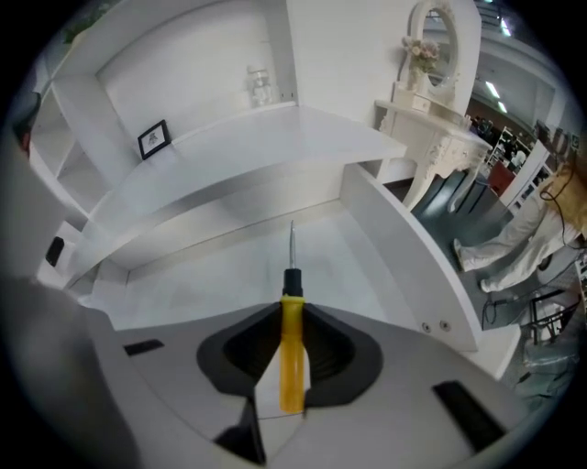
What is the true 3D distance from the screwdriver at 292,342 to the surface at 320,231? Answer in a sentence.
The actual distance between the screwdriver at 292,342 and the surface at 320,231 is close to 6.2 inches.

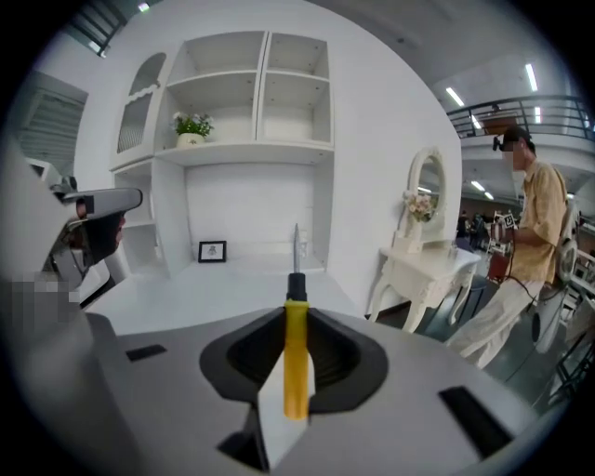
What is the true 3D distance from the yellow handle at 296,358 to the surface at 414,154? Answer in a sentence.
The actual distance between the yellow handle at 296,358 and the surface at 414,154 is close to 53.6 inches.

